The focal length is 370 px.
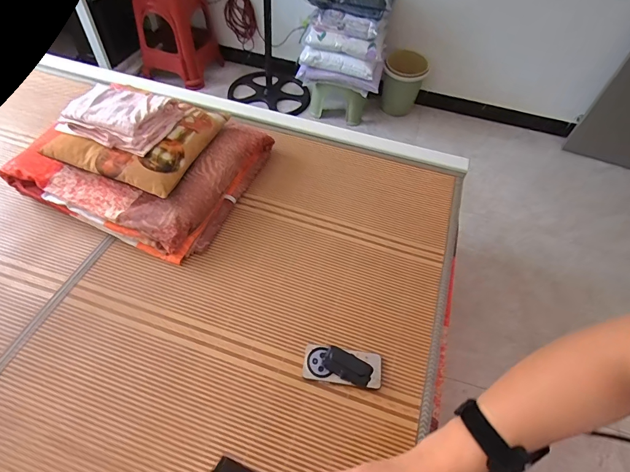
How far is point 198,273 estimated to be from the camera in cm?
100.4

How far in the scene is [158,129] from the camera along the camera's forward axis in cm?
106.5

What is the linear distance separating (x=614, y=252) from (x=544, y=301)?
1.440 ft

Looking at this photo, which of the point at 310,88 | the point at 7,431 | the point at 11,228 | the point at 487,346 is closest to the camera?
the point at 7,431

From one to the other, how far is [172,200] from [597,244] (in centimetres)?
171.7

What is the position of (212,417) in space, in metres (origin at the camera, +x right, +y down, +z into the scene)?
(-0.217, 0.386, 0.791)

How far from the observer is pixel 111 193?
1022 mm

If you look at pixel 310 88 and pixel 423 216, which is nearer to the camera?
pixel 423 216

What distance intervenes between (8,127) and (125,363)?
1108mm

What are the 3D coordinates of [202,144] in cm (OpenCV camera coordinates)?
(-33.6, -27.2, 111.0)

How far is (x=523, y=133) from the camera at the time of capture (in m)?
2.184

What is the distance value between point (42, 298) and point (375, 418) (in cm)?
83.6

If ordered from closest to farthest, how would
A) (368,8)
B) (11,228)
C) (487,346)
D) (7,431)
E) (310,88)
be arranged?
1. (7,431)
2. (11,228)
3. (487,346)
4. (368,8)
5. (310,88)

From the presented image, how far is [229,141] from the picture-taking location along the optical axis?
1171 mm

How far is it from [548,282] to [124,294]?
152.1 centimetres

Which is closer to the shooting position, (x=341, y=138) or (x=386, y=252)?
(x=386, y=252)

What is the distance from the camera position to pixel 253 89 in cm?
259.0

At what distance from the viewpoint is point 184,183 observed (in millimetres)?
1037

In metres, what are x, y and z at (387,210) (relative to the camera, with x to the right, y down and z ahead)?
(0.229, -0.080, 1.174)

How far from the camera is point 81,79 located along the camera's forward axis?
5.192 feet

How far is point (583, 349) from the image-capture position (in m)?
0.305

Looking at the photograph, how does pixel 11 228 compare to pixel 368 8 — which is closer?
pixel 11 228

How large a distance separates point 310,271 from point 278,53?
6.951ft
